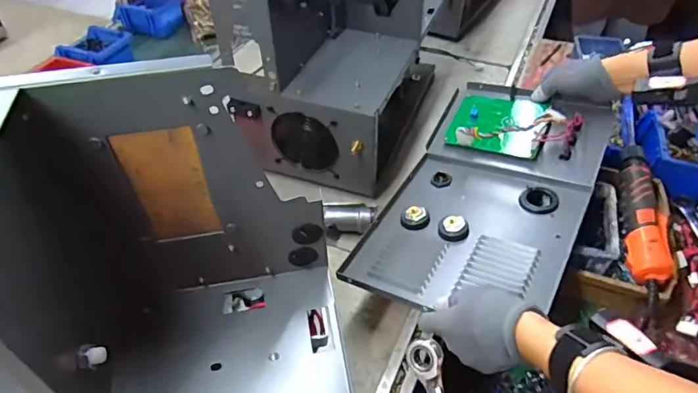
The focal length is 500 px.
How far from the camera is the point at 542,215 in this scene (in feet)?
2.121

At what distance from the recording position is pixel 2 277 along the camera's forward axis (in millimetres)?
330

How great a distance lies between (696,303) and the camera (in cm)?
62.8

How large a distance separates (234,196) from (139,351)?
0.172 m

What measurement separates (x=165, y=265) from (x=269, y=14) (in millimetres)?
344

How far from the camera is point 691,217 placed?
28.61 inches

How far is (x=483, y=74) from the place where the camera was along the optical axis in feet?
3.483

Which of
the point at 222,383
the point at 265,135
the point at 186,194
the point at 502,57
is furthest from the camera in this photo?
the point at 502,57

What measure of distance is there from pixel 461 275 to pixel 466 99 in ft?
1.051

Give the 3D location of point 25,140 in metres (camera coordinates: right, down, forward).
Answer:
(-0.213, -0.037, 0.330)

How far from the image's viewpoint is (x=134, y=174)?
38.3 centimetres

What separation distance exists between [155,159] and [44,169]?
7.4cm

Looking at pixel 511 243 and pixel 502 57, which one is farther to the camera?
pixel 502 57

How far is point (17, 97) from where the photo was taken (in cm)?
31.2

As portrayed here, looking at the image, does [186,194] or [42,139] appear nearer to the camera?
[42,139]

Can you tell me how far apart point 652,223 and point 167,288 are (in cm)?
57.8

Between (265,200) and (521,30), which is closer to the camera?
(265,200)

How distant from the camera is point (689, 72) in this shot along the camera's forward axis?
608mm

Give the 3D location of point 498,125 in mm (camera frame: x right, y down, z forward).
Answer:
(220, -105, 739)

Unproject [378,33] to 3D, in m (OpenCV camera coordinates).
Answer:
(0.050, -0.273, 0.838)

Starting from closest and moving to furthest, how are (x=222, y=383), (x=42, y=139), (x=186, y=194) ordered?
(x=42, y=139)
(x=186, y=194)
(x=222, y=383)

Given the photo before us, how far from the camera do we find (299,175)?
809 mm

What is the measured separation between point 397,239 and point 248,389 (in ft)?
0.863
